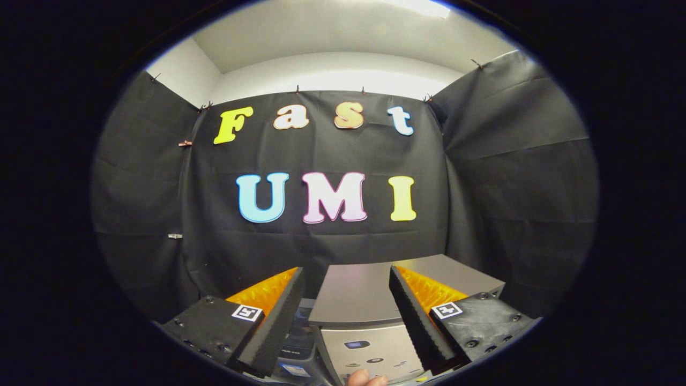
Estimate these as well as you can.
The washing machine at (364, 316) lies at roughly 24.3 centimetres from the camera.
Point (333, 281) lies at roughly 39.0 centimetres from the camera.
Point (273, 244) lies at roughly 88.1 centimetres from the camera.
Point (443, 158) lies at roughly 101.5 centimetres from the camera.
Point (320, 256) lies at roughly 90.9 centimetres from the camera.
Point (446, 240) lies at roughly 94.8 centimetres from the camera.
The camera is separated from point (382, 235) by 96.7 centimetres.
